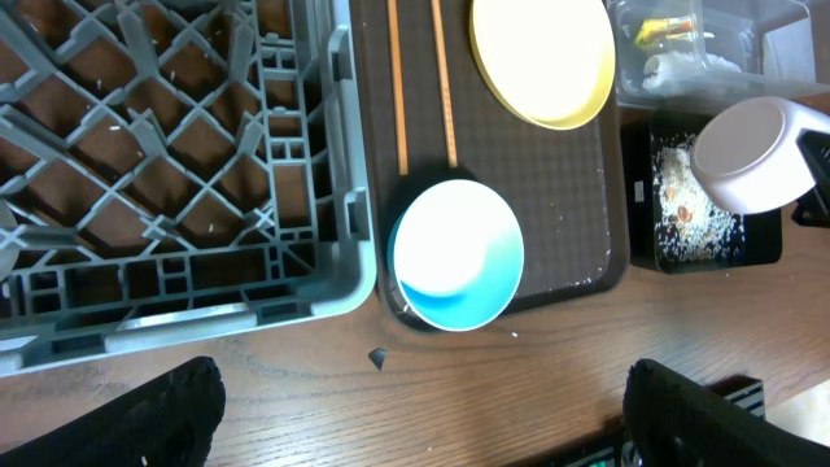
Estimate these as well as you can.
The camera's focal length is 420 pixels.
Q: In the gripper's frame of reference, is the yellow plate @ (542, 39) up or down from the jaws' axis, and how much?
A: 6.2 cm up
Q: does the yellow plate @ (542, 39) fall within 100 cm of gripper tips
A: yes
